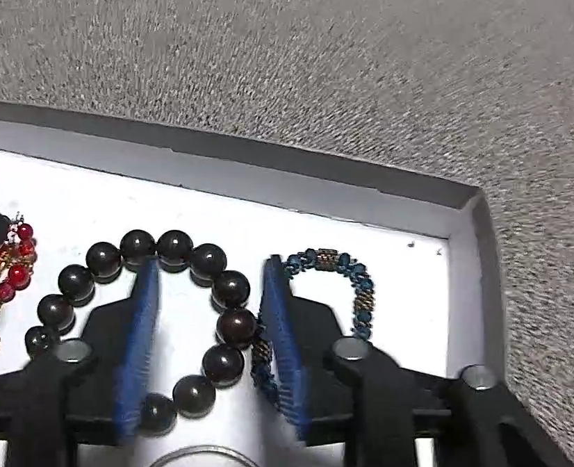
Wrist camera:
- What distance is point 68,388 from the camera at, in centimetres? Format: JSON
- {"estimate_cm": 6.7}
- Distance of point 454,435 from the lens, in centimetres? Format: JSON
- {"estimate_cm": 7.4}
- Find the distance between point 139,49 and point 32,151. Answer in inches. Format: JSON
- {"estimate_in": 4.3}
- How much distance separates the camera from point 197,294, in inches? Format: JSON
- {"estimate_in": 6.5}
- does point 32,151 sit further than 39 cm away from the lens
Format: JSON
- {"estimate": false}
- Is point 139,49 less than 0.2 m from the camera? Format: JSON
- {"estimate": false}
